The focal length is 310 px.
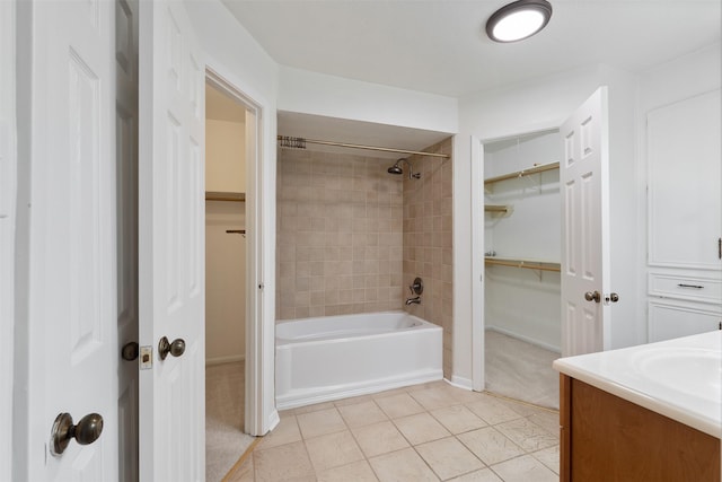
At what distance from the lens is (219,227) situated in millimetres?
3051

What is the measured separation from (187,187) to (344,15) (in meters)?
1.29

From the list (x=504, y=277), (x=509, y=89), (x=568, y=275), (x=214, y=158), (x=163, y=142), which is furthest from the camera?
(x=504, y=277)

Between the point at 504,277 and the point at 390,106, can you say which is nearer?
the point at 390,106

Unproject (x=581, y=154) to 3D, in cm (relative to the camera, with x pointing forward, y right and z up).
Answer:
(184, 132, 52)

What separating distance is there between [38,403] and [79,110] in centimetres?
57

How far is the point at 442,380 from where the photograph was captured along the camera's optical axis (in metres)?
2.75

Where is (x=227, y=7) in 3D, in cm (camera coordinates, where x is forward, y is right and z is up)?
(158, -69, 120)

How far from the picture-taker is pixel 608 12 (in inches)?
64.6

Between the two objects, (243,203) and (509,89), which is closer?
(509,89)

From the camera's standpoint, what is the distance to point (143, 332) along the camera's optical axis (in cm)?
80

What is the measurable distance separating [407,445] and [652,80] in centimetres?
299

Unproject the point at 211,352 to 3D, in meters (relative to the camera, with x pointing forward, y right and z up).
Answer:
(3.04, -1.47, -1.10)

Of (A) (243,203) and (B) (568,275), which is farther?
(A) (243,203)

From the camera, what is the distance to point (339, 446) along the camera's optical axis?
1.86 metres

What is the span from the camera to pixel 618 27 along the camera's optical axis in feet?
5.76

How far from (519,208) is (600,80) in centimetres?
194

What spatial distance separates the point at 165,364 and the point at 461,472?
1.59 meters

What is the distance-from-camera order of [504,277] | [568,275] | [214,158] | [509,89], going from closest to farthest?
[568,275] < [509,89] < [214,158] < [504,277]

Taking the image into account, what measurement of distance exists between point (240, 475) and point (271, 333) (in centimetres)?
75

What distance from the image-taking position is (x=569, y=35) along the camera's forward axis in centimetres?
182

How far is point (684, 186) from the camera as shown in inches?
80.1

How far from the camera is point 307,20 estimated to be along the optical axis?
1706 mm
